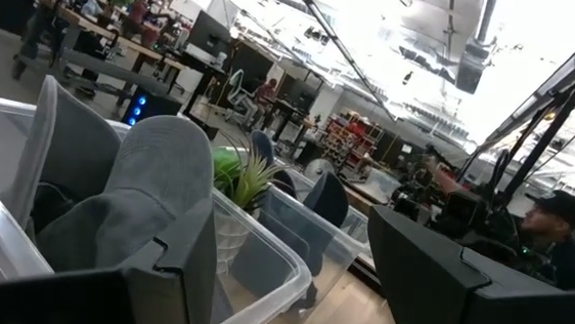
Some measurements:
From the camera, how far is pixel column 440, row 114 in m? Reply in plain English. Seen from the camera, pixel column 440, row 114 lies at a depth of 4.65 metres.
Let me know the depth of pixel column 373, row 151. (Unit: m) Reply in plain English. Pixel column 373, row 151 is at a depth of 4.58 metres.
How far is pixel column 161, row 211 from where the picture was taken in m? Reply in plain English. Relative to the camera, pixel column 161, row 211 sits at a depth of 0.21 metres.
For pixel column 422, row 244 and pixel column 36, row 45, whose distance to the camera is larger? Reply in plain English. Ranking pixel column 422, row 244 and pixel column 36, row 45 by depth, the farther comes out as pixel column 36, row 45.
Tell me the distance between pixel column 373, row 151 and pixel column 36, row 45. (Unit: m) Reply in plain English. Between pixel column 373, row 151 and pixel column 36, row 45, the distance is 3.95 metres.
